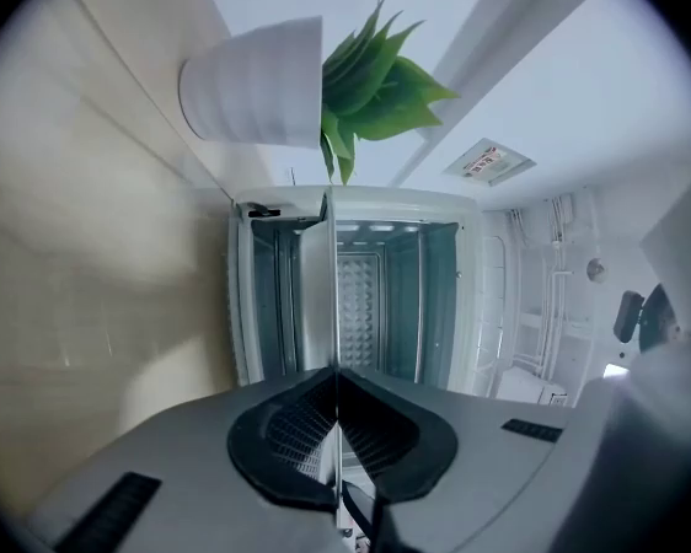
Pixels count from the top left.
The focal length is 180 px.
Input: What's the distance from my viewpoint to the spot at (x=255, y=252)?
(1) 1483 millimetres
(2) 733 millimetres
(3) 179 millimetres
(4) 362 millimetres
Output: 3
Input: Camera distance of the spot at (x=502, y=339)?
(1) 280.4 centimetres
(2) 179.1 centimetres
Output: 2
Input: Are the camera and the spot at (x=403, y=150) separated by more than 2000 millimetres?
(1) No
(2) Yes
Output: 1
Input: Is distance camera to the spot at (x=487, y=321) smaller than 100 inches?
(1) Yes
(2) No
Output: 1
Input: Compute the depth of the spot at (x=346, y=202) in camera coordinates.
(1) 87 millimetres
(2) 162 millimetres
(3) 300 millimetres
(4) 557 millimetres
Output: 2
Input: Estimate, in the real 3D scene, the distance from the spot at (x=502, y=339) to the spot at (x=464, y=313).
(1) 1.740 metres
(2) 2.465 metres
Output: 2
